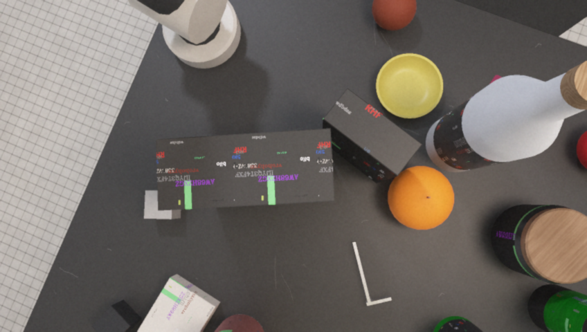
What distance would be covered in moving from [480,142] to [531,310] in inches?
10.91

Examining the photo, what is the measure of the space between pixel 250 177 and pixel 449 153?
0.809ft

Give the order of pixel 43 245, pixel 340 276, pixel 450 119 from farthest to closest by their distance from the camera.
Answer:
pixel 43 245, pixel 340 276, pixel 450 119

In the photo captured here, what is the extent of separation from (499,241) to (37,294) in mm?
1457

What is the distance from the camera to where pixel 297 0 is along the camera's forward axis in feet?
1.986

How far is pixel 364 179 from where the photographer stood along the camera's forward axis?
0.579 meters

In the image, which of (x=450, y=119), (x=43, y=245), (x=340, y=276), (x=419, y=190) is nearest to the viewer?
(x=450, y=119)

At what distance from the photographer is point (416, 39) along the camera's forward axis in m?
0.590

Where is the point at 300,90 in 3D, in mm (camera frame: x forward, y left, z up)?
(595, -10, 103)

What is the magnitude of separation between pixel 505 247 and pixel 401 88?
0.780 feet

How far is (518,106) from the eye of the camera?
34.7cm

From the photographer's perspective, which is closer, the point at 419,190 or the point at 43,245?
the point at 419,190

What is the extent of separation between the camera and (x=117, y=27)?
1.488m

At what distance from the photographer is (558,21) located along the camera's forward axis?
1.080 meters

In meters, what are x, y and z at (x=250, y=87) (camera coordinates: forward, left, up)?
(0.599, 0.059, 0.109)

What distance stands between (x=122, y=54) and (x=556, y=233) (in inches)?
55.37

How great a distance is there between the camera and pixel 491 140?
15.08 inches

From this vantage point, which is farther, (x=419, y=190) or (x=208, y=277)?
(x=208, y=277)

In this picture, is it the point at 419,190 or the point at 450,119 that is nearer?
the point at 450,119

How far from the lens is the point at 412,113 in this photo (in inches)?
22.41

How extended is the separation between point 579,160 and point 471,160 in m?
0.191

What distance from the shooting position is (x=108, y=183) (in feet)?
1.973

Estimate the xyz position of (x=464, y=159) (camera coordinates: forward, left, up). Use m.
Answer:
(0.470, -0.185, 0.007)
